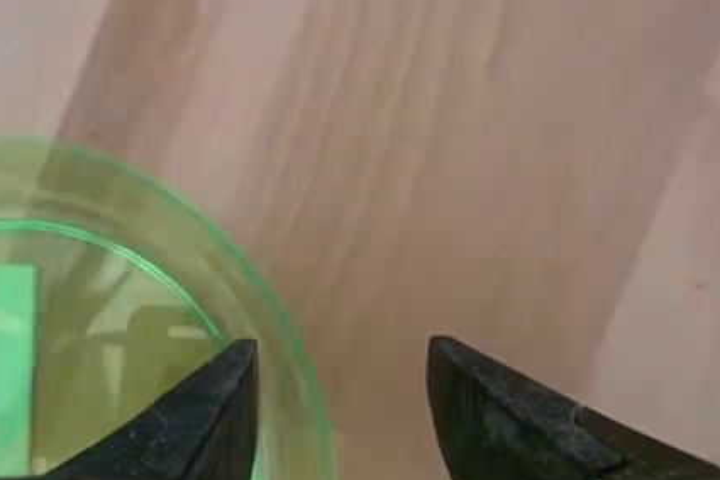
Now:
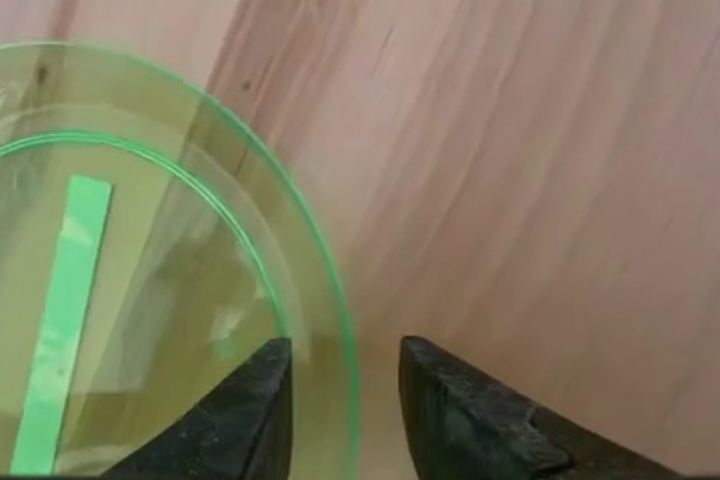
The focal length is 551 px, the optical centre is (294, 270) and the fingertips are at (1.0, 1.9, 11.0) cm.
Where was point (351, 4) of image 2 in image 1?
[190, 64]
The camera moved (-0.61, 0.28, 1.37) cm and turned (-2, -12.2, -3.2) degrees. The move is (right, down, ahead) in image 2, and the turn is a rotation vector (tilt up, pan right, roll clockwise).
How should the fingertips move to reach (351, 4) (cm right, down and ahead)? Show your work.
In image 1: (190, 64)
Lens distortion: small
Without the rotation = (190, 64) rotated by (2, 12.2, 3.2) degrees = (320, 43)
Disparity in y = 43 - 4 = 39 px
Pixels from centre = 43 - 270 = -227 px
Depth = (focal length * move down - pixels from centre * move ahead) / disparity = (551 * 0.28 - (-227) * 1.37) / 39 = (154.28 - (-310.99)) / 39 = 465.27 / 39 = 11.9 cm
Right of the camera = (x - centre x) * depth / focal length = (351 - 294) * 11.9 / 551 = 1.2 cm
Down from the camera = (y - centre y) * depth / focal length = (4 - 270) * 11.9 / 551 = -5.7 cm
Offset = (right, down, depth) - fingertips = (1.2, -5.7, 11.9) - (1.0, 1.9, 11.0) = (0.2, -7.6, 0.9) cm
Between the fingers? no
